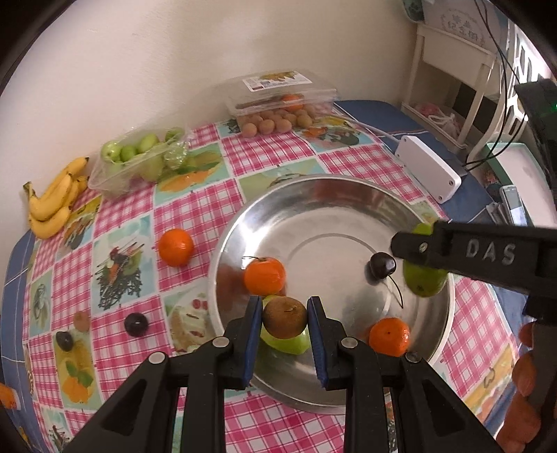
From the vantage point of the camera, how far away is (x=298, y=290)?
199mm

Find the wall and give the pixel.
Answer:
(174,52)

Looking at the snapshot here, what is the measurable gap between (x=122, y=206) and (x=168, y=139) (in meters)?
0.138

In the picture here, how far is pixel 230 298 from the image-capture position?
180mm

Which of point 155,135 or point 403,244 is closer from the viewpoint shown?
point 403,244

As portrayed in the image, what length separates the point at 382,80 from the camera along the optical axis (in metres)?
0.385

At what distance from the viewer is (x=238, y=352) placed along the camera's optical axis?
0.072m

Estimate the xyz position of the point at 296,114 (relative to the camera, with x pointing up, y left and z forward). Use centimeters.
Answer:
(21.7, -2.4, 30.8)

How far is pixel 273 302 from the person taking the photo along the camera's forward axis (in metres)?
0.113

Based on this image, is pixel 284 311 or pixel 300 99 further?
pixel 300 99

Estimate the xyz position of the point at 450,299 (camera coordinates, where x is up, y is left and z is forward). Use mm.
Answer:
(-51, -160, 152)

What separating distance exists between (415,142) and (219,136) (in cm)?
33.0

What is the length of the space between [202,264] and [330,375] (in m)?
0.184

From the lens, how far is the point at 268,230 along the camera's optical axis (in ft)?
0.741

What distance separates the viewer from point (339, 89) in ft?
1.286

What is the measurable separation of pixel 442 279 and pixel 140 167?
0.359m

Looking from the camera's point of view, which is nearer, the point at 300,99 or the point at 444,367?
the point at 444,367

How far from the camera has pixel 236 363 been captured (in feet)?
0.224
